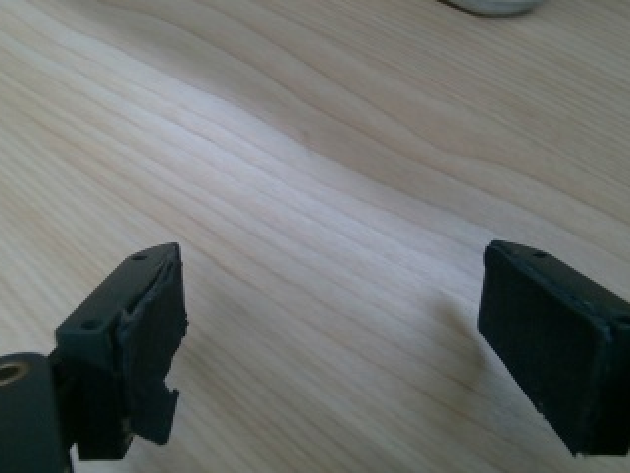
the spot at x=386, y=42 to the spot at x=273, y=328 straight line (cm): 10.4
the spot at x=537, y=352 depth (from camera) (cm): 7.6
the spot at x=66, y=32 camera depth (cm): 14.6
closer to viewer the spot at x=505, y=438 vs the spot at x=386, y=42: spot at x=505, y=438
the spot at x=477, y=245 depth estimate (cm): 12.0
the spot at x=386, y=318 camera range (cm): 11.1
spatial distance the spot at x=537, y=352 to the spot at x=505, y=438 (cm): 3.7
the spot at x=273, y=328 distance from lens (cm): 10.9
